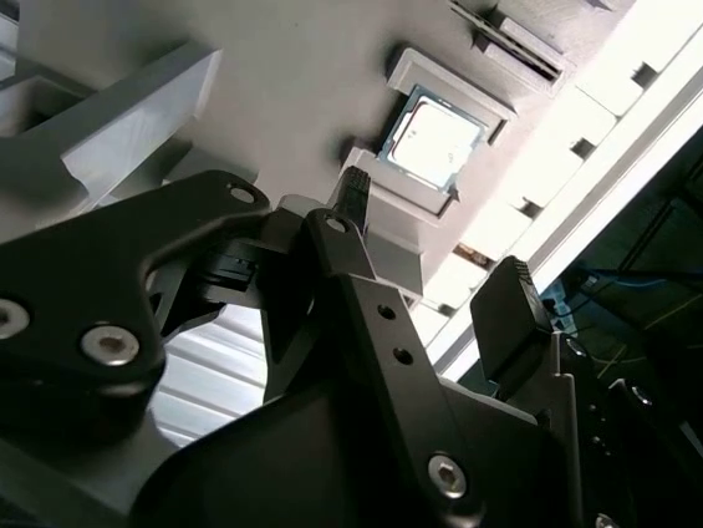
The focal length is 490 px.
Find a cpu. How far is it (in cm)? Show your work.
Position in the image: (432, 138)
Edge pixels: (396, 120), (467, 158)
Span in the image = sqrt((467 - 396)**2 + (158 - 120)**2) = 81 px
Physical span ~ 3.6 cm
Distance = focal length * physical span / span in the image = 490 * 3.6 / 81 = 21.8 cm
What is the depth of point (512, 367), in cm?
13.4
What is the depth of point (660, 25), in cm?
21.3
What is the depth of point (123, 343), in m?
0.064
